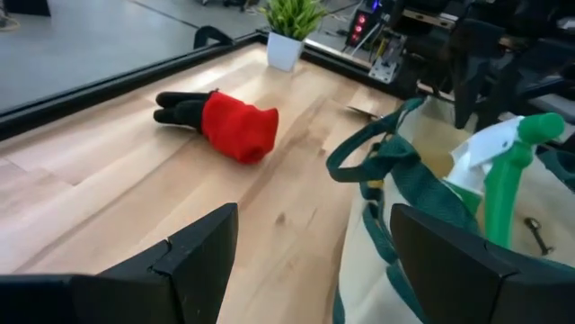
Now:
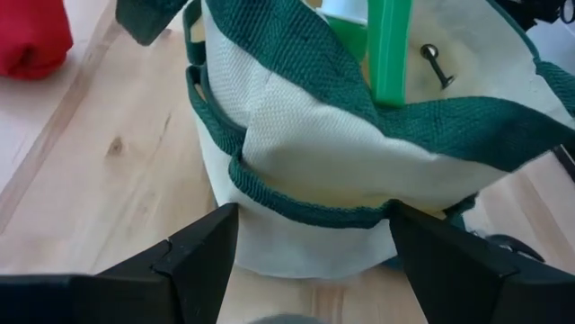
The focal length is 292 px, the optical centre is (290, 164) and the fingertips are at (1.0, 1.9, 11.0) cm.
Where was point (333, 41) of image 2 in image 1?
[464, 209]
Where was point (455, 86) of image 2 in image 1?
[554, 256]
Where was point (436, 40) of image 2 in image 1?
[538, 217]
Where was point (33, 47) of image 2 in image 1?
[260, 148]
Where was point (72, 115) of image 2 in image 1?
[260, 191]
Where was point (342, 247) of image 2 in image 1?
out of view
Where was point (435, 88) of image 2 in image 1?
[536, 252]
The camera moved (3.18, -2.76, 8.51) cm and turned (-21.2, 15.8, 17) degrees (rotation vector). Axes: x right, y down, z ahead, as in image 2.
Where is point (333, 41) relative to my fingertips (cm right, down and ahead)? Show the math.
Same point in image 1: (464, 209)
Lens distortion: small, but there's too little parallax to triangulate reliably
Depth ≈ 7.2 cm
Right of the camera = (x - centre x) × depth / focal length = (333 - 290) × 7.2 / 292 = 1.1 cm
Down from the camera = (y - centre y) × depth / focal length = (41 - 164) × 7.2 / 292 = -3.0 cm
Offset = (right, down, depth) - fingertips = (1.1, -3.0, 7.2) - (1.0, 1.9, 11.0) = (0.1, -4.9, -3.8) cm
If I closed now, would that point be between the fingertips? no
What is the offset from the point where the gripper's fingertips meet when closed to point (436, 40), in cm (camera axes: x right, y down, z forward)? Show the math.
Same point in image 1: (538, 217)
Lens distortion: small, but there's too little parallax to triangulate reliably
Depth ≈ 13.9 cm
Right of the camera = (x - centre x) × depth / focal length = (436 - 290) × 13.9 / 292 = 7.0 cm
Down from the camera = (y - centre y) × depth / focal length = (40 - 164) × 13.9 / 292 = -5.9 cm
Offset = (right, down, depth) - fingertips = (7.0, -5.9, 13.9) - (1.0, 1.9, 11.0) = (6.0, -7.8, 2.9) cm
If I closed now, would that point be between the fingertips? no
